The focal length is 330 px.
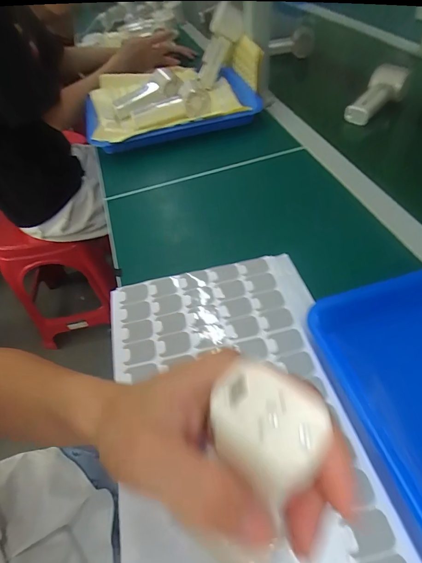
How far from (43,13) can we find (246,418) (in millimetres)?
1641

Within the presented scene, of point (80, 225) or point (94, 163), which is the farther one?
point (94, 163)

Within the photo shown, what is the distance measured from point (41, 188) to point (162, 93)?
1.139 ft

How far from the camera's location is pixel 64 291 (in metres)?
1.409

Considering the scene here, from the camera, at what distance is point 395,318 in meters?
0.329

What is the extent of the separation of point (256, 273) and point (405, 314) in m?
0.160

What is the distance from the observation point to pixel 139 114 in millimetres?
636

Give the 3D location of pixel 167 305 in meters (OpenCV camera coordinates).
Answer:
(-0.050, 0.027, 0.381)

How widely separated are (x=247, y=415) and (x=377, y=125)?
70.2cm

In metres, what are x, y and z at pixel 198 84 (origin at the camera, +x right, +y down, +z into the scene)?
(-0.028, -0.429, 0.720)

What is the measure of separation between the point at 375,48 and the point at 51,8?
1.133 m

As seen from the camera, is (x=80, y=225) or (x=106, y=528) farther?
(x=80, y=225)

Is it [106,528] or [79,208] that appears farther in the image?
[79,208]

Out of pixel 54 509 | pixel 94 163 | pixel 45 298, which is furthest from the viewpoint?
pixel 45 298

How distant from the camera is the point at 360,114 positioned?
23.42 inches

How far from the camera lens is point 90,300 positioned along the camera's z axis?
55.66 inches

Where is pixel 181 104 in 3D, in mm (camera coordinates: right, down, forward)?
(-56, -337, 630)

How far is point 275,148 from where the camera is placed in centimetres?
56.0

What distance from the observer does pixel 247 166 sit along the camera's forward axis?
572 millimetres

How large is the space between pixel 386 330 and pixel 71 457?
1.380 feet

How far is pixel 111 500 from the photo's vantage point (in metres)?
0.402

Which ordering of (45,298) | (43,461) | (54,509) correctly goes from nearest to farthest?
(54,509)
(43,461)
(45,298)

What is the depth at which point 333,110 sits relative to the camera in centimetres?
119.7
